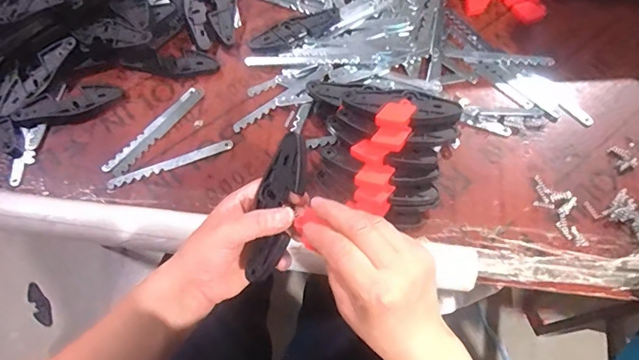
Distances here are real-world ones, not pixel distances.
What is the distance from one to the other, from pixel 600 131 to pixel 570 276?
0.19 m

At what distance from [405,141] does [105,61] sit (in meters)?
0.40

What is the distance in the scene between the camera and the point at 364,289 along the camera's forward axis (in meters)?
0.30

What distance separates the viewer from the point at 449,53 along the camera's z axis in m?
0.58

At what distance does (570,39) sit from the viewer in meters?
0.59

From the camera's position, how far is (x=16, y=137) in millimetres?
540

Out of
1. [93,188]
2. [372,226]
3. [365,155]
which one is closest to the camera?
[372,226]

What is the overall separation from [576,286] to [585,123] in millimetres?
204

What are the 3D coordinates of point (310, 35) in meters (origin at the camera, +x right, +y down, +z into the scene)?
(-0.012, -0.191, 0.589)

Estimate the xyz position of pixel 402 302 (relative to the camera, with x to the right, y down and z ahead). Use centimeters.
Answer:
(5.6, 8.3, 30.0)

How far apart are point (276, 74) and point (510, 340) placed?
94.8 cm

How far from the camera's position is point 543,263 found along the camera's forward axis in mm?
471

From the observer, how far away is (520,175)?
512mm

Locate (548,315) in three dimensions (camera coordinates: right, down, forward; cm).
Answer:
(55.8, 32.9, 106.8)

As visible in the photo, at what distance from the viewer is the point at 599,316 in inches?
33.67

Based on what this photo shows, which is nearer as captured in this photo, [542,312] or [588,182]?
[588,182]

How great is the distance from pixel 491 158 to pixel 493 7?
0.23 m

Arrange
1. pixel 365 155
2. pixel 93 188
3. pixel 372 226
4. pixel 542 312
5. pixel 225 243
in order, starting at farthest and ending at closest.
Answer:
pixel 542 312 > pixel 93 188 > pixel 365 155 > pixel 225 243 > pixel 372 226

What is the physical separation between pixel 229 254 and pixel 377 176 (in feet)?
0.60

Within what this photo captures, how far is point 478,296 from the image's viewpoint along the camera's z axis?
3.223ft

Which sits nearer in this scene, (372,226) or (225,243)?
(372,226)

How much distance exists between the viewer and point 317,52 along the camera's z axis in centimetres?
57.9
